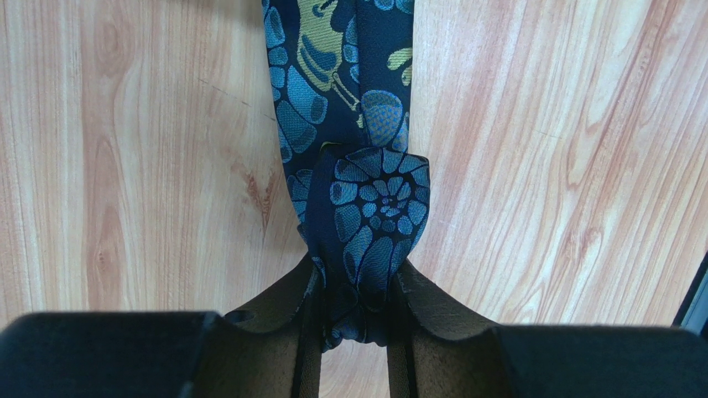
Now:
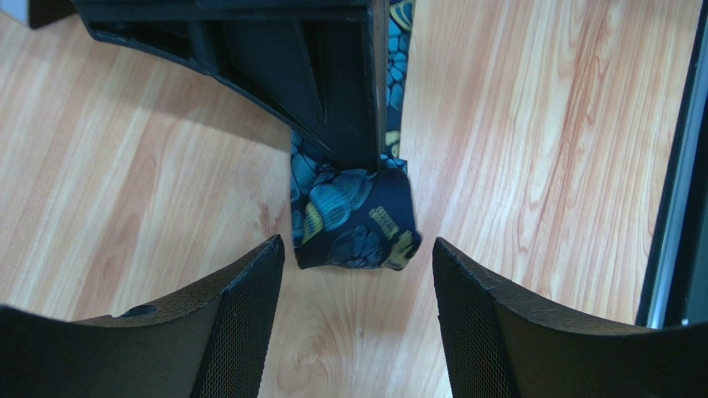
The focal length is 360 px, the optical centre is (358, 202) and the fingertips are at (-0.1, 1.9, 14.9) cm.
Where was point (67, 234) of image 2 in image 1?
[50, 236]
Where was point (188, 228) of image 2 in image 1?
[172, 213]
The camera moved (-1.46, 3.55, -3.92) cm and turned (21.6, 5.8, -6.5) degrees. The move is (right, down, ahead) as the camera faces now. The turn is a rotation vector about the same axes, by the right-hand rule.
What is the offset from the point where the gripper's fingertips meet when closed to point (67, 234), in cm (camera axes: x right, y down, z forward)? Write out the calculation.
Match in image 1: (50, 236)
Lens distortion: small
Without the rotation = (50, 236) rotated by (-21.6, -5.8, 6.5) degrees = (-68, 350)
Disparity in x = -68 - 67 = -135 px
Pixels from centre = -68 - 358 = -426 px
Depth = (focal length * move right - pixels from centre * move ahead) / disparity = (360 * (-1.46) - (-426) * (-3.92)) / (-135) = (-525.6 - 1669.92) / (-135) = -2195.52 / (-135) = 16.3 cm
Right of the camera ~ -13.4 cm
Down from the camera ~ 1.5 cm
From the fingertips = (right, down, depth) - fingertips = (-13.4, 1.5, 16.3) - (-0.1, 1.9, 14.9) = (-13.3, -0.4, 1.4) cm
Between the fingers? no
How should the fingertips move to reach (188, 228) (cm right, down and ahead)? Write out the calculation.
Match in image 1: (172, 213)
Lens distortion: small
Without the rotation = (172, 213) rotated by (-21.6, -5.8, 6.5) degrees = (97, 335)
Disparity in y = 335 - 228 = 107 px
Pixels from centre = 335 - 202 = 133 px
Depth = (focal length * move down - pixels from centre * move ahead) / disparity = (360 * 3.55 - 133 * (-3.92)) / 107 = (1278 - (-521.36)) / 107 = 1799.36 / 107 = 16.8 cm
Right of the camera = (x - centre x) * depth / focal length = (188 - 358) * 16.8 / 360 = -7.9 cm
Down from the camera = (y - centre y) * depth / focal length = (228 - 202) * 16.8 / 360 = 1.2 cm
From the fingertips = (right, down, depth) - fingertips = (-7.9, 1.2, 16.8) - (-0.1, 1.9, 14.9) = (-7.8, -0.7, 1.9) cm
Between the fingers? no
